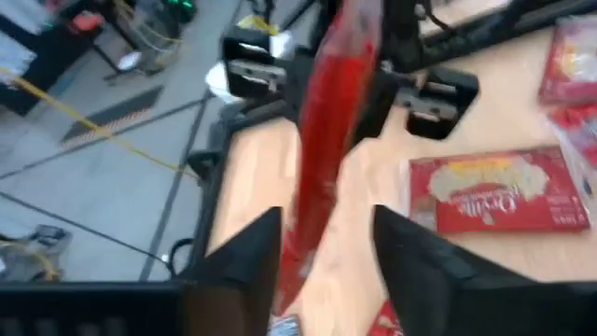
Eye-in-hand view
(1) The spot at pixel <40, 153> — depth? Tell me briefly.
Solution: Roughly 3.46 metres from the viewpoint.
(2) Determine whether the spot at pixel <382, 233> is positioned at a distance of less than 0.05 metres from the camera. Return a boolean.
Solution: False
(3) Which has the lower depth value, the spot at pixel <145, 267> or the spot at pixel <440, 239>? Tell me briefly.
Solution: Looks like the spot at pixel <440, 239>.
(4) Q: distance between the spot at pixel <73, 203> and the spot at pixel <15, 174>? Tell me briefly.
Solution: I get 1.64 metres.
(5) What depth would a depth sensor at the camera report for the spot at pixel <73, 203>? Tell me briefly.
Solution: 2.47 metres from the camera.
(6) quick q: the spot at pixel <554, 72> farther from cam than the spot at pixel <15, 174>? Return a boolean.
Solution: False
